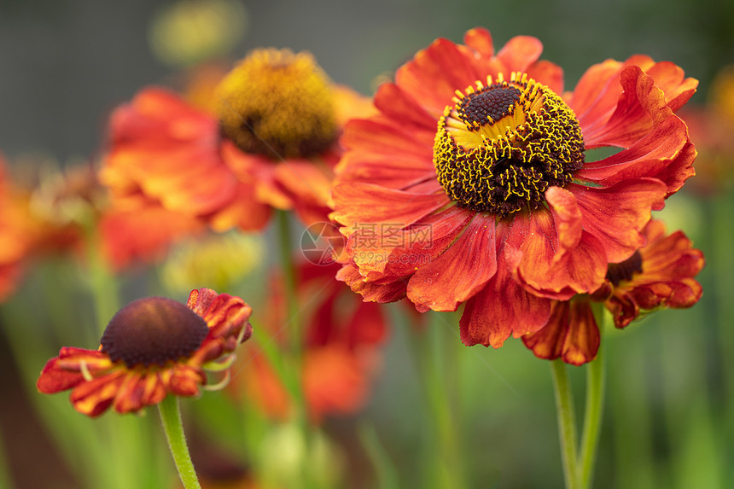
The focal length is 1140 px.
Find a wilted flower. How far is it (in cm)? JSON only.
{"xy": [151, 353], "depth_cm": 14.2}
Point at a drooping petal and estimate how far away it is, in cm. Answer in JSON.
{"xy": [381, 205], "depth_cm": 16.8}
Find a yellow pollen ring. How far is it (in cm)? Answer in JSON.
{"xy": [505, 144], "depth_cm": 16.4}
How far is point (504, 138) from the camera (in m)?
0.16
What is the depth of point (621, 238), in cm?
14.7
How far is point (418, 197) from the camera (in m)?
0.17
